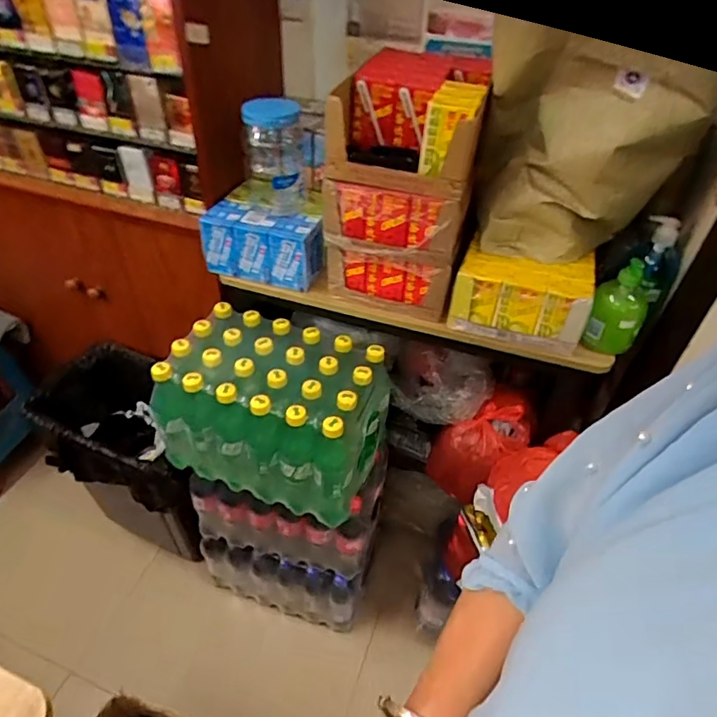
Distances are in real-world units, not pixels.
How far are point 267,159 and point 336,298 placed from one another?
265mm

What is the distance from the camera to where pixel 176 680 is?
4.450 feet

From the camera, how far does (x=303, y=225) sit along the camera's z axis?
87.3cm

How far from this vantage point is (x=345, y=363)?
2.911 ft

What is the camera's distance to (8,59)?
2.932ft

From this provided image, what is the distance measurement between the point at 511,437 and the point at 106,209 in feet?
2.920

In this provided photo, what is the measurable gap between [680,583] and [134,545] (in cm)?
172.8

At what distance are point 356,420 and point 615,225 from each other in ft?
1.623

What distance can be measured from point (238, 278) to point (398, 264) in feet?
0.998

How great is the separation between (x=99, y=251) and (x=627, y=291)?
1012 millimetres

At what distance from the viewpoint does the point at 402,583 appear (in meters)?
1.291

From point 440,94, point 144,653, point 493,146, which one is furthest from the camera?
point 144,653

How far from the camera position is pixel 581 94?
61.8 cm

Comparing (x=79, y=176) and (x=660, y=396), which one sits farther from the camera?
(x=79, y=176)

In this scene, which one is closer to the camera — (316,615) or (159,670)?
(316,615)

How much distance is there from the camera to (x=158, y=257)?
1.057 meters

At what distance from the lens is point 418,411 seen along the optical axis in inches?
40.50

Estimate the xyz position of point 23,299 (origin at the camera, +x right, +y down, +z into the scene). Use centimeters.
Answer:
(-83.3, -14.7, 128.3)

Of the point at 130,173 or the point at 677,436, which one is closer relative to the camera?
the point at 677,436

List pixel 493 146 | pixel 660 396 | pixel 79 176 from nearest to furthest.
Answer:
pixel 660 396, pixel 493 146, pixel 79 176

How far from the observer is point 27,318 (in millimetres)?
1334

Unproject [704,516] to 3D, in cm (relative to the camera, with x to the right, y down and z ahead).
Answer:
(13.0, 5.9, 19.3)

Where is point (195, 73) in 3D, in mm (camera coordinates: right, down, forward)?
(-254, -443, 802)
